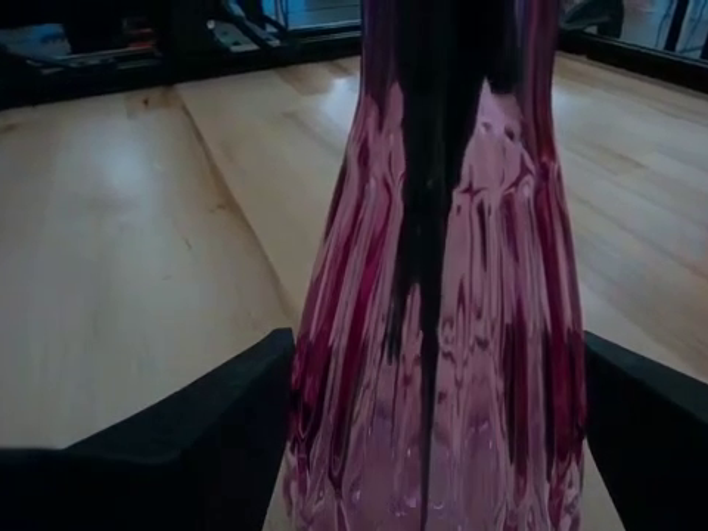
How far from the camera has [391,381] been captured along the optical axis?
0.271ft

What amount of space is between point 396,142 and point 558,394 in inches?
2.07

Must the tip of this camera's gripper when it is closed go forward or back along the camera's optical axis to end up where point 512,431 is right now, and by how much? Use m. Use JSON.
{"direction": "back", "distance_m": 0.026}

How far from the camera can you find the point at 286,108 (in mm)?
384

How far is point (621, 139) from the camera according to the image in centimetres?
30.7

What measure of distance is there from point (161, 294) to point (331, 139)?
170mm

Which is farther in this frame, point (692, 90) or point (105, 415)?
point (692, 90)

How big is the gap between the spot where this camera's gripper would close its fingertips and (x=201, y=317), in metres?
0.12

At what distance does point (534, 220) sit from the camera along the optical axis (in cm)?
7.9

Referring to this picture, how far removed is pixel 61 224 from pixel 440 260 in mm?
248

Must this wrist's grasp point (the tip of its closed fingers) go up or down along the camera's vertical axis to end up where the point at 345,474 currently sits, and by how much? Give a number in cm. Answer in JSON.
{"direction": "down", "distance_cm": 1.9}

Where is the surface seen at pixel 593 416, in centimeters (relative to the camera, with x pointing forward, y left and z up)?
(8.8, -4.6, -2.9)

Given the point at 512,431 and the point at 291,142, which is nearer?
the point at 512,431

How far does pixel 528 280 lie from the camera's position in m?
0.08

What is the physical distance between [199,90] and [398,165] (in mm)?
402

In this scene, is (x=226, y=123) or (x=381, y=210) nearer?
(x=381, y=210)

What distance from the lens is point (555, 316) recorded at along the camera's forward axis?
82 mm

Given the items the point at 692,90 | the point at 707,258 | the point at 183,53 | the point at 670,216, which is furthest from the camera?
the point at 183,53

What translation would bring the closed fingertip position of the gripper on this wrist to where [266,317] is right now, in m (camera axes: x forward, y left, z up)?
(0.085, 0.053, -0.002)

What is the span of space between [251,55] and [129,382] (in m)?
0.38

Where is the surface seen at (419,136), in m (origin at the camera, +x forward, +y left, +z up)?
(0.077, -0.011, 0.021)

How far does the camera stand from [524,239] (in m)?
0.08

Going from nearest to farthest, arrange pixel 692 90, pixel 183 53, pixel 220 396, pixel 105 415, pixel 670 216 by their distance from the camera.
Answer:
pixel 220 396, pixel 105 415, pixel 670 216, pixel 692 90, pixel 183 53

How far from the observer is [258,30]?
48.4cm

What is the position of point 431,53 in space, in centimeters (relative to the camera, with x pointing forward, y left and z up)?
(7.3, -1.2, 3.2)

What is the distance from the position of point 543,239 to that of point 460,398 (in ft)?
0.10

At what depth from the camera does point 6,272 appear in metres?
0.23
